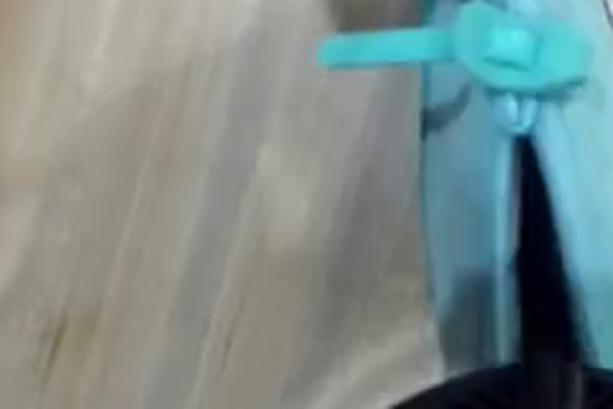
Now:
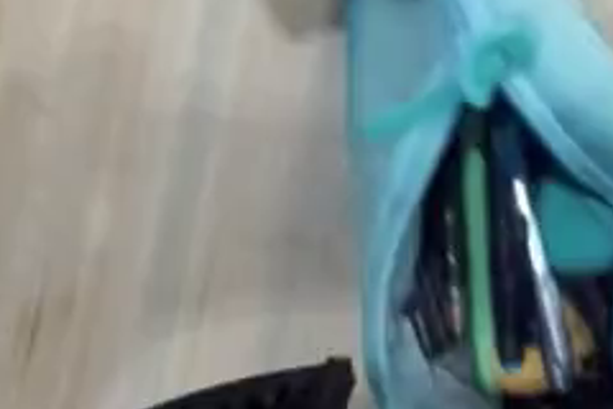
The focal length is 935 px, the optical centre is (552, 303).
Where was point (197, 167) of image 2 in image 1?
[241, 177]
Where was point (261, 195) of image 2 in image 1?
[307, 218]
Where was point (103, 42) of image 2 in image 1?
[152, 23]
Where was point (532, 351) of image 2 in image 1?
out of view
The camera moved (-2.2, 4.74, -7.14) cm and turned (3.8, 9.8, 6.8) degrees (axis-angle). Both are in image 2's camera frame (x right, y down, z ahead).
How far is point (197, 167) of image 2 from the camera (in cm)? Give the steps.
Match in image 1: (241, 177)
Lens distortion: small
Without the rotation = (241, 177) rotated by (-3.8, -9.8, -6.8) degrees = (43, 283)
Parallax in x = 43 - 197 = -154 px
Pixels from centre = 43 - 552 = -509 px
Depth = (focal length · move right - pixels from centre · move ahead) / parallax = (935 · (-2.2) - (-509) · (-7.14)) / (-154) = (-2057 - 3634.26) / (-154) = -5691.26 / (-154) = 37.0 cm
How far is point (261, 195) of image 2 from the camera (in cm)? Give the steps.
Match in image 1: (307, 218)
Lens distortion: small
Without the rotation = (307, 218) rotated by (-3.8, -9.8, -6.8) degrees = (122, 318)
Parallax in x = 122 - 261 = -139 px
Pixels from centre = 122 - 552 = -430 px
Depth = (focal length · move right - pixels from centre · move ahead) / parallax = (935 · (-2.2) - (-430) · (-7.14)) / (-139) = (-2057 - 3070.2) / (-139) = -5127.2 / (-139) = 36.9 cm
